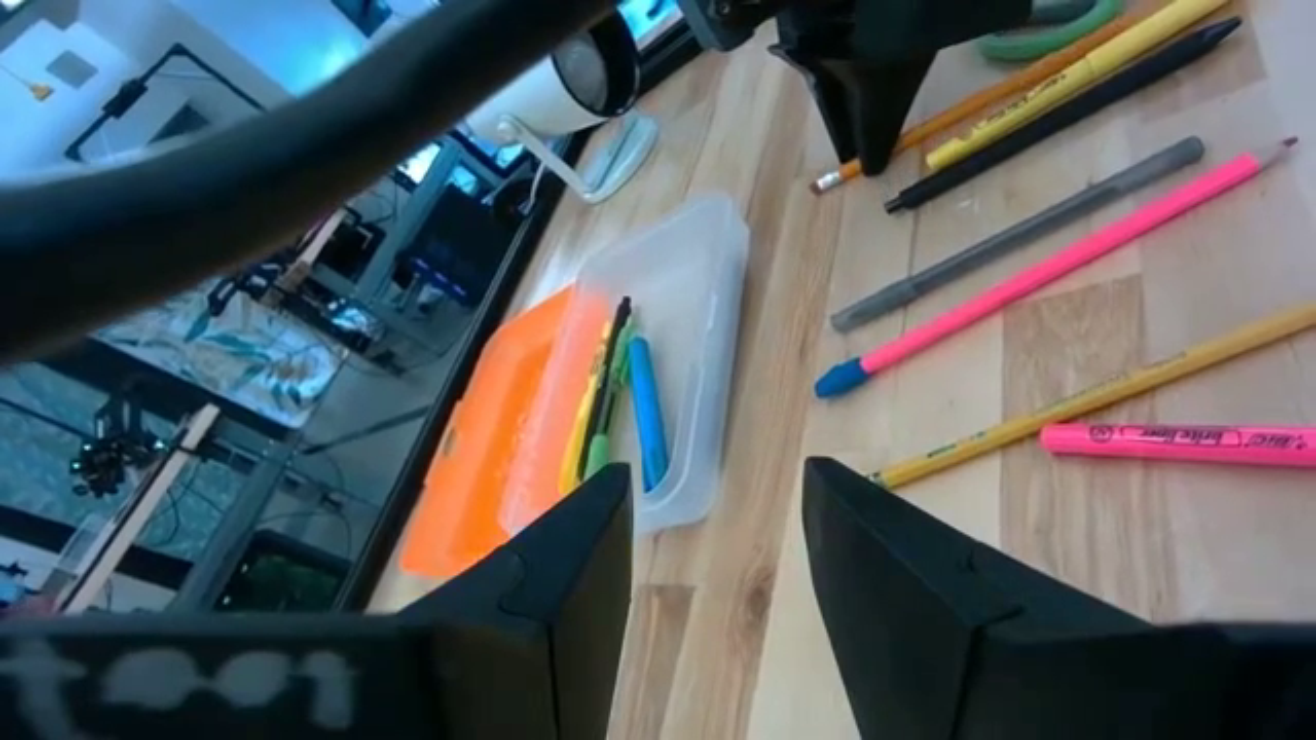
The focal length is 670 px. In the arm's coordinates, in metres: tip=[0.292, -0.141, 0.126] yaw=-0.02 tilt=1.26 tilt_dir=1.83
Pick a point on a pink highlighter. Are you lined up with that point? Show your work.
Pink highlighter: pixel (1230, 445)
Where the gripper would land if it went straight down: (1031, 725)
Offset right in the image ≈ 0.077 m
Offset up in the image ≈ 0.051 m
Image right, in the arm's axes = (cos(yaw), sin(yaw)) = (cos(-0.02), sin(-0.02)) = (1.000, -0.020)
Image up, in the arm's axes = (-sin(yaw), cos(yaw)) = (0.020, 1.000)
Move = offset right × image right + offset up × image up = 0.077 × (1.000, -0.020) + 0.051 × (0.020, 1.000) = (0.078, 0.049) m
Goal = tip + move = (0.292, -0.141) + (0.078, 0.049) = (0.370, -0.092) m
Length of the move = √(0.078² + 0.049²) = 0.092 m
Lined up (within 0.02 m)? 0.092 ≥ 0.02, so no
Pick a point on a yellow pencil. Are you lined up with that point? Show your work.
Yellow pencil: pixel (1277, 327)
Where the gripper would land if it went straight down: (1031, 725)
Offset right in the image ≈ 0.105 m
Offset up in the image ≈ 0.082 m
Image right, in the arm's axes = (cos(yaw), sin(yaw)) = (cos(-0.02), sin(-0.02)) = (1.000, -0.020)
Image up, in the arm's axes = (-sin(yaw), cos(yaw)) = (0.020, 1.000)
Move = offset right × image right + offset up × image up = 0.105 × (1.000, -0.020) + 0.082 × (0.020, 1.000) = (0.107, 0.080) m
Goal = tip + move = (0.292, -0.141) + (0.107, 0.080) = (0.399, -0.061) m
Length of the move = √(0.107² + 0.080²) = 0.134 m
Lined up (within 0.02 m)? 0.134 ≥ 0.02, so no
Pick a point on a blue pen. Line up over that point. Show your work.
Blue pen: pixel (638, 350)
Where the gripper would land if it went straight down: (1031, 725)
Offset right in the image ≈ -0.140 m
Offset up in the image ≈ 0.246 m
Image right, in the arm's axes = (cos(yaw), sin(yaw)) = (cos(-0.02), sin(-0.02)) = (1.000, -0.020)
Image up, in the arm's axes = (-sin(yaw), cos(yaw)) = (0.020, 1.000)
Move = offset right × image right + offset up × image up = -0.140 × (1.000, -0.020) + 0.246 × (0.020, 1.000) = (-0.135, 0.249) m
Goal = tip + move = (0.292, -0.141) + (-0.135, 0.249) = (0.157, 0.108) m
Length of the move = √((-0.135)² + 0.249²) = 0.283 m
Lined up before moving (within 0.02 m)? 0.283 ≥ 0.02, so no
